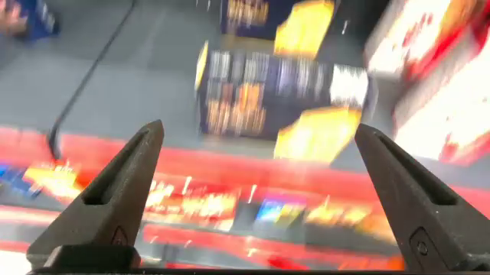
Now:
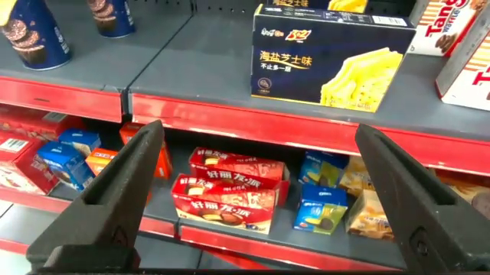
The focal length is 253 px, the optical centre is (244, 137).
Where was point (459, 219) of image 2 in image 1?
on the gripper
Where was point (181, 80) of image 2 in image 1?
[120, 116]
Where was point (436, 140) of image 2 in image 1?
hidden
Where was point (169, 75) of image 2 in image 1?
[106, 107]
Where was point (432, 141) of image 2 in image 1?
hidden
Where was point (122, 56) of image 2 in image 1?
[45, 75]
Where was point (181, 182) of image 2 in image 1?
hidden
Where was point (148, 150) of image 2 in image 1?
on the gripper
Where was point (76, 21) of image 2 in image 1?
out of view
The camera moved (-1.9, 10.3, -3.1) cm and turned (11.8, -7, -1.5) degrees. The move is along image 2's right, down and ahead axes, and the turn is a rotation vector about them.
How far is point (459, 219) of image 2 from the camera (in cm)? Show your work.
Same point in image 1: it moves with the camera, so can't triangulate
Estimated depth ≈ 7.1 cm
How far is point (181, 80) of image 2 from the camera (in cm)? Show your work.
Same point in image 1: (120, 116)
Lens distortion: small
Corrected for the turn = (120, 116) rotated by (-11.8, 7, 1.5) degrees = (156, 165)
Shift in y = 165 − 80 = 85 px
Pixels from centre = 165 − 137 = 28 px
Depth = (focal length × move down − pixels from centre × move ahead) / shift = (253 × 10.3 − 28 × (-3.1)) / 85 = (2605.9 − (-86.8)) / 85 = 2692.7 / 85 = 31.7 cm
